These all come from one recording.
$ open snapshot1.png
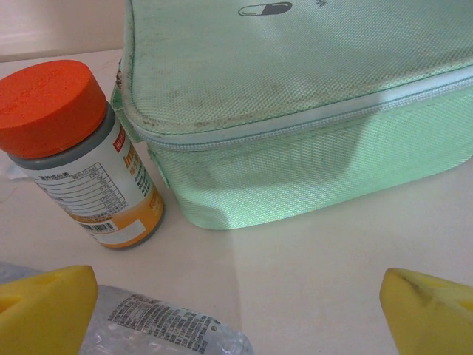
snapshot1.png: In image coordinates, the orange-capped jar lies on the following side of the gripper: left.
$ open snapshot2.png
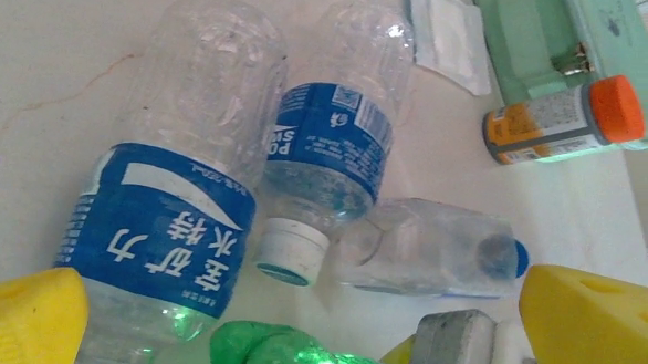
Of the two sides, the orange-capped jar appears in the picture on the right.
